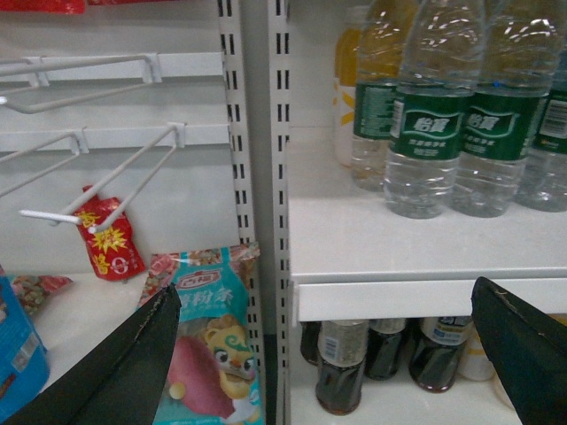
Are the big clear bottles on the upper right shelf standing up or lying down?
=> They are standing upright.
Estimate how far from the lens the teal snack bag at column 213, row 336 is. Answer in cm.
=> approx. 47.1 centimetres
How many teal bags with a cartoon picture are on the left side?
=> There is one teal bag with a cartoon picture.
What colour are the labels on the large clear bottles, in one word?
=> Green
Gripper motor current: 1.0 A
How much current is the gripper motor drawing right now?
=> The gripper motor is drawing 1.0 A.
